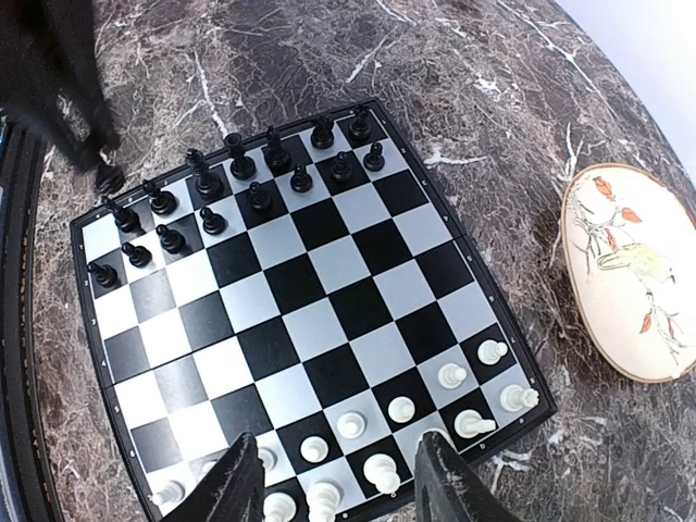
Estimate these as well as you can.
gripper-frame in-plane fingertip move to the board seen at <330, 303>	left by 0.01 meters, then down by 0.04 meters
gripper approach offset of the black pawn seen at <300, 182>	0.19 meters
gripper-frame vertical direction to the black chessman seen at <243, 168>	up
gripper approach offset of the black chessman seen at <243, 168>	0.20 meters
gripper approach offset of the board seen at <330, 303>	0.14 meters
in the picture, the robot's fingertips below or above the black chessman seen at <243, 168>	below
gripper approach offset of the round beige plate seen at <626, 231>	0.19 meters
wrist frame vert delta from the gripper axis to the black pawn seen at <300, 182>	up by 0.03 meters
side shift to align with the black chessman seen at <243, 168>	left by 0.07 meters
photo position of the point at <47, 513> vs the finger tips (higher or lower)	lower
